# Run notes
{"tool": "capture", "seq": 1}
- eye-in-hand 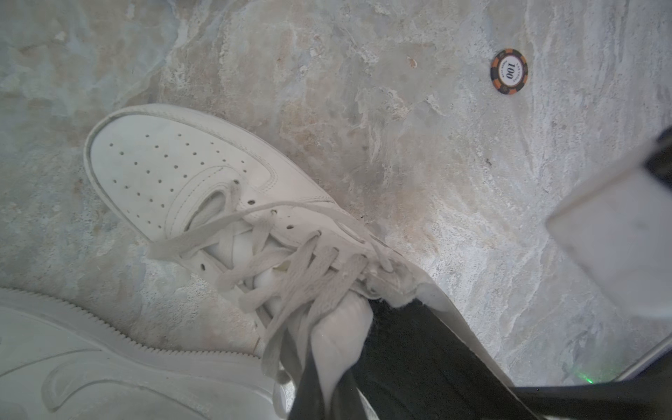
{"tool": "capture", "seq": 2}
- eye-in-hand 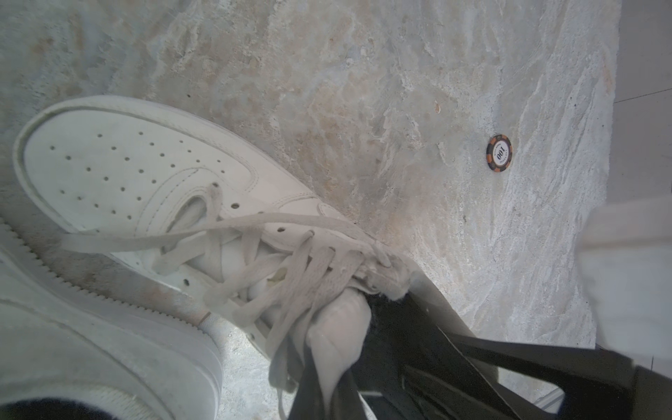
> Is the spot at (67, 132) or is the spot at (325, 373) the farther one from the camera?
spot at (67, 132)
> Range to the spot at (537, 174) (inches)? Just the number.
11.9
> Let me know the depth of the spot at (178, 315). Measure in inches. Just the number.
6.8
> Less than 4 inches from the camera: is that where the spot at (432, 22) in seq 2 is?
nope
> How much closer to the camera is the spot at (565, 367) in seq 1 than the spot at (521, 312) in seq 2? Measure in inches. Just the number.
2.2
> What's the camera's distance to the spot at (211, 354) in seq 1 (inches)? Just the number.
7.8
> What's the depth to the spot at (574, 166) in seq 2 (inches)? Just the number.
12.9
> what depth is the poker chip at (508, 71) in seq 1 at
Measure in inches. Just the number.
9.1
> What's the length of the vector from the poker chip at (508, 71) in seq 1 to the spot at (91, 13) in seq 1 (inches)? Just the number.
14.0
